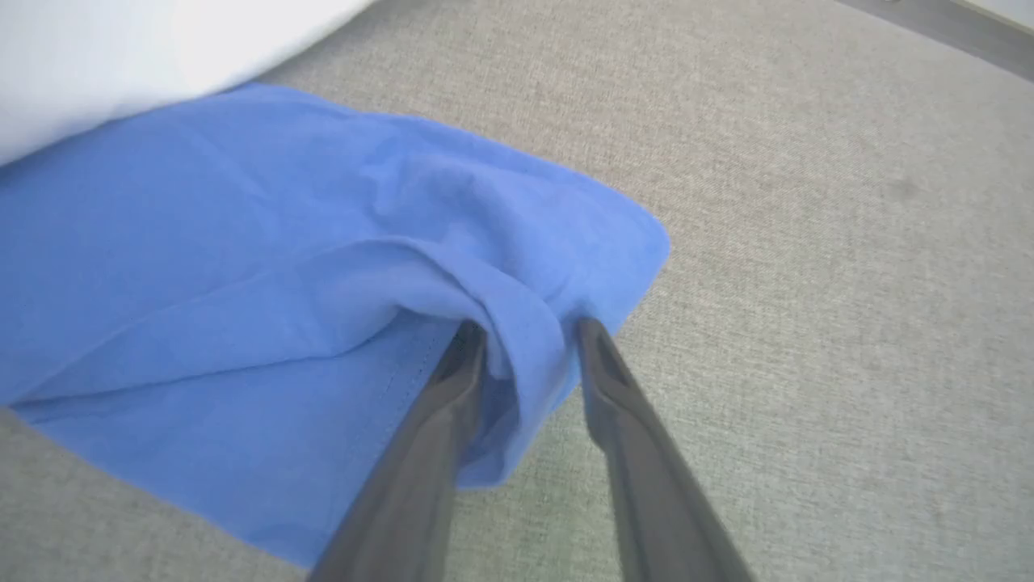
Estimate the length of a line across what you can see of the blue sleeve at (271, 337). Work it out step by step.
True size ≈ 13.3 cm
Edges: (186, 508), (383, 114)
Apparent size = sqrt((383 - 186)^2 + (508 - 114)^2) = 441 px
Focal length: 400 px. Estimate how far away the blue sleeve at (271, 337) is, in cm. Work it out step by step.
Depth = focal length * true size / apparent size = 400 * 13.3 / 441 = 12.1 cm
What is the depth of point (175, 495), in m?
0.105
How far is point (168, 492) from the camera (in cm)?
10.5
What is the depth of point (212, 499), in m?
0.107
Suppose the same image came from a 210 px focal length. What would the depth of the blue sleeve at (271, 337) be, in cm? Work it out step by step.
Depth = focal length * true size / apparent size = 210 * 13.3 / 441 = 6.3 cm
